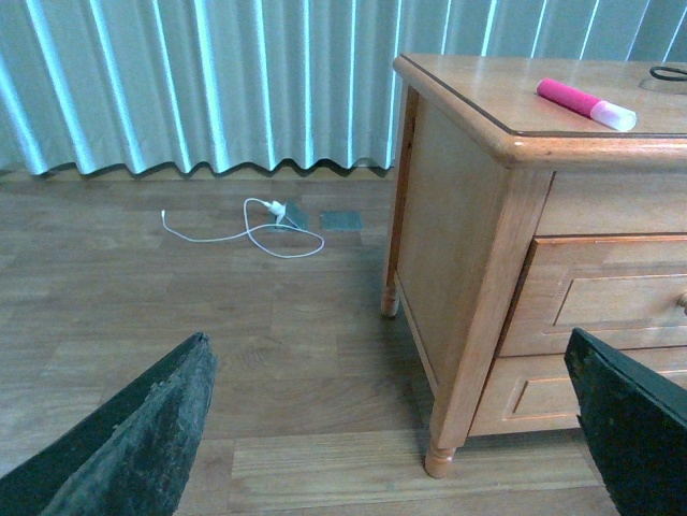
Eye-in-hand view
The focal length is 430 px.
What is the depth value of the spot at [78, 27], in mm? ~1195 millimetres.
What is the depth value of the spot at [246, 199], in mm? ~1342 millimetres.
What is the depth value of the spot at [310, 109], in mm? ~1410 millimetres.
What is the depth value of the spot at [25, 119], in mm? ~1313 millimetres.
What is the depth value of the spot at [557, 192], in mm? ~355 millimetres.
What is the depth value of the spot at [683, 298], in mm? ~442 millimetres.
